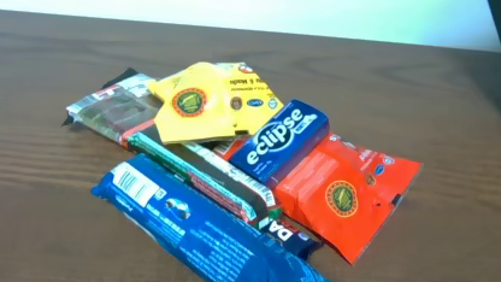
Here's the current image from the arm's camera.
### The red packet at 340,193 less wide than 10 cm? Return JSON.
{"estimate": true}

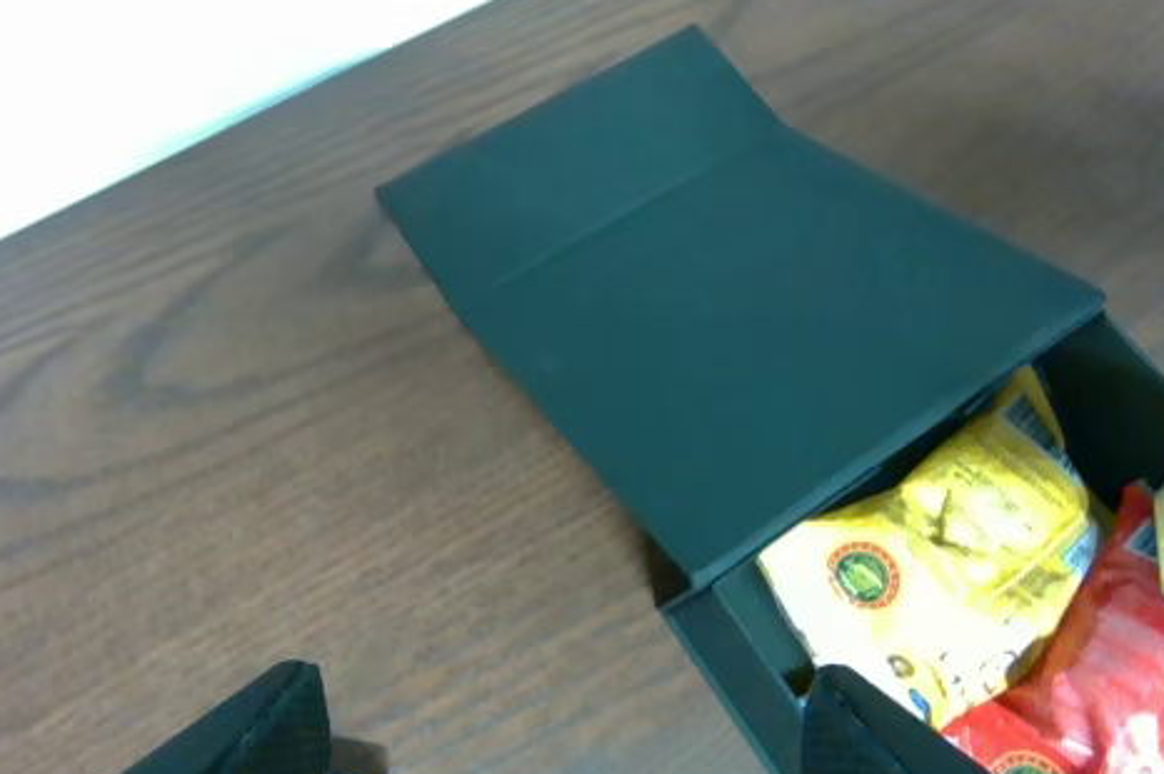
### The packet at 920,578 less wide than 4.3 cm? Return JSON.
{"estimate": false}

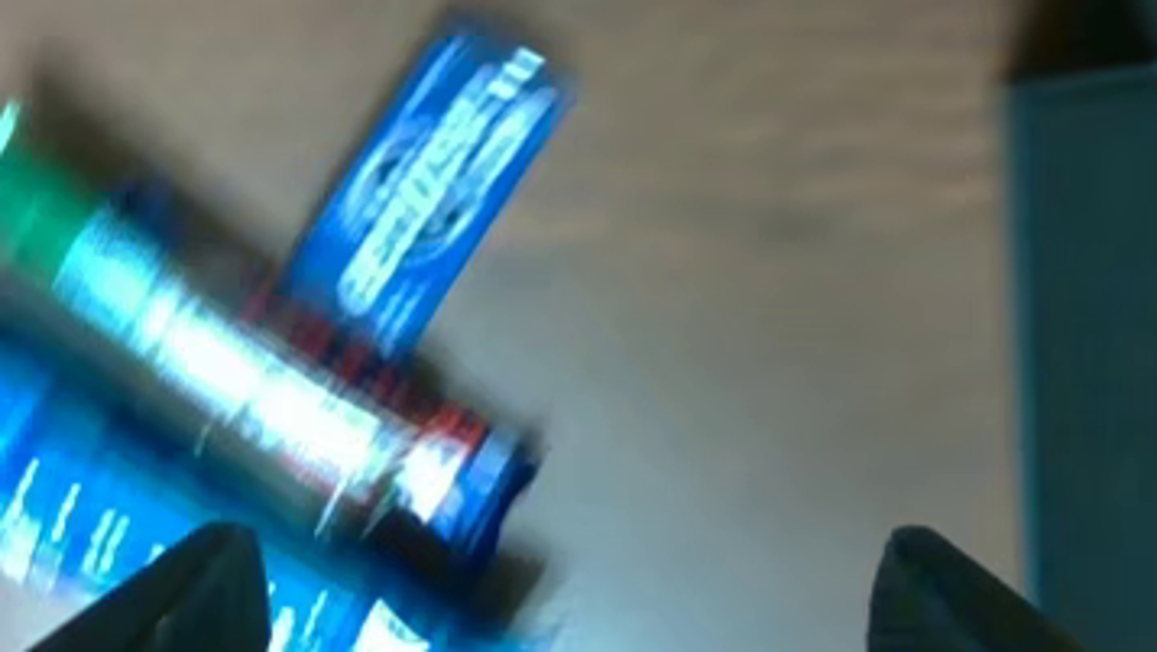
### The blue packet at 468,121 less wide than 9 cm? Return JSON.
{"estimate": true}

